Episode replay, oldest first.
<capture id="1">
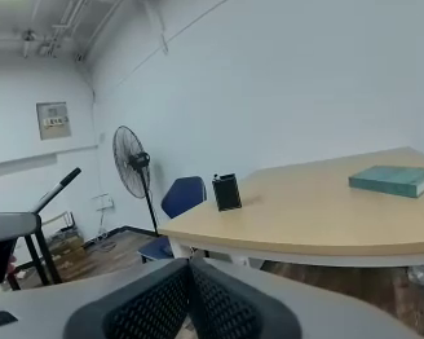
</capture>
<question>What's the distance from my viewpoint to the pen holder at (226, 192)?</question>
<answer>About 0.71m.</answer>
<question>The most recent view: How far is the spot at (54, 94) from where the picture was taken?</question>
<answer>About 2.19m.</answer>
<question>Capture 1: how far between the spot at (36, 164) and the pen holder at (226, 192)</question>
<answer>About 2.71m.</answer>
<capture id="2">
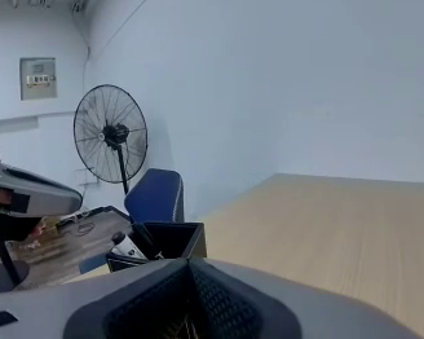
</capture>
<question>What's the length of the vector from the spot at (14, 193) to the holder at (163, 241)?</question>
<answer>About 0.19m.</answer>
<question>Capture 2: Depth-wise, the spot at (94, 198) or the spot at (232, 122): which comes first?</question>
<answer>The spot at (232, 122).</answer>
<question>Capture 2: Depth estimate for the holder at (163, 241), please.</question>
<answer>About 0.25m.</answer>
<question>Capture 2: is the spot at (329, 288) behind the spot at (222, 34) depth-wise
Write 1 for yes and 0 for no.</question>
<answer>0</answer>
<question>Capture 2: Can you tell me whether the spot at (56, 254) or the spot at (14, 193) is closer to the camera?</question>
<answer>The spot at (14, 193).</answer>
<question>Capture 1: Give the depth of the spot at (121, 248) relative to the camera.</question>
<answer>About 2.25m.</answer>
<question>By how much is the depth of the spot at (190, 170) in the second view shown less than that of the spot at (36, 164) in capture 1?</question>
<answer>0.76m.</answer>
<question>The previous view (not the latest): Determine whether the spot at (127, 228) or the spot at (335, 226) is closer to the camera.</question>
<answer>The spot at (335, 226).</answer>
